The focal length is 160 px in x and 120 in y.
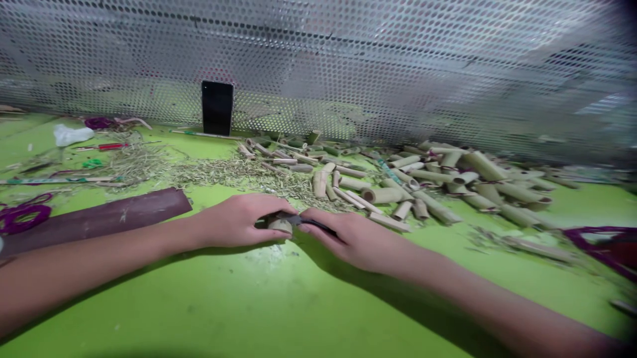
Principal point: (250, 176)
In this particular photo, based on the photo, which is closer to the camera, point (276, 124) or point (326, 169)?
point (326, 169)

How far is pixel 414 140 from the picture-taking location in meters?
0.483

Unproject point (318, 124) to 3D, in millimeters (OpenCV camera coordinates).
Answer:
(193, -195, 447)

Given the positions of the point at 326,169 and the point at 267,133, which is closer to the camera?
the point at 326,169

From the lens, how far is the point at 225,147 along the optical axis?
410 mm

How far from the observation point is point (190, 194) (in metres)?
0.284

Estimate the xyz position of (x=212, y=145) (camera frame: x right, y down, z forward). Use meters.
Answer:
(-0.097, -0.108, 0.413)

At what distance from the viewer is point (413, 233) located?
27.0cm

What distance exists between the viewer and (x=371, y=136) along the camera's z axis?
48.0cm

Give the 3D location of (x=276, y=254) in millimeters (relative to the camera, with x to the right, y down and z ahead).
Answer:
(37, 141, 216)

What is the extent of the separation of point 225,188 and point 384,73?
449 mm

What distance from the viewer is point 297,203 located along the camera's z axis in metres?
0.291

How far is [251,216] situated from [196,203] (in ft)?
0.404

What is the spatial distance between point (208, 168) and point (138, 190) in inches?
5.34

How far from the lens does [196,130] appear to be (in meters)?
0.457

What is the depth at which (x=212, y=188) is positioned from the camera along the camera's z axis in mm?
300

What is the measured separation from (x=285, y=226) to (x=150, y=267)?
17.4 centimetres

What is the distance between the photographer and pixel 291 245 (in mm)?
228

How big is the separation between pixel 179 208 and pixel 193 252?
8.9 cm

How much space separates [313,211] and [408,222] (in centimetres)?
21.8
